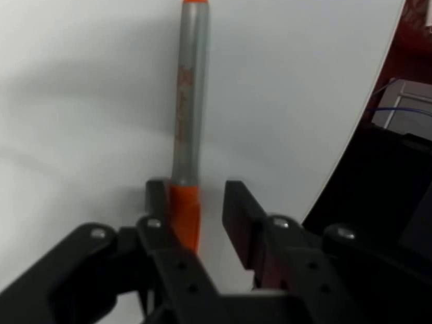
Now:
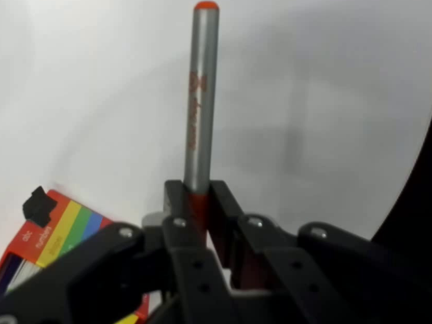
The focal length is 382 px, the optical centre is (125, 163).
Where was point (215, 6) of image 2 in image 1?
moved
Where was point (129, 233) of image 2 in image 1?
on the gripper
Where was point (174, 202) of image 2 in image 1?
on the gripper
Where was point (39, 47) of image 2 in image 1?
out of view
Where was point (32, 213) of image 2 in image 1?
out of view
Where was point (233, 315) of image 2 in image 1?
on the gripper
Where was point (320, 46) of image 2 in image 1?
out of view
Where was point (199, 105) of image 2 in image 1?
moved
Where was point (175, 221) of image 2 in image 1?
on the gripper
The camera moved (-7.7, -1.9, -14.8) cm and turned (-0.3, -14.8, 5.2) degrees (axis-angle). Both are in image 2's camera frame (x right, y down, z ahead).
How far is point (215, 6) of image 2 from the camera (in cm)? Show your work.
Same point in image 1: it moved, so can't triangulate
Depth ≈ 14.6 cm
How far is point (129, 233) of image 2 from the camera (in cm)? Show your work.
Same point in image 1: it moves with the camera, so can't triangulate
Depth ≈ 12.0 cm
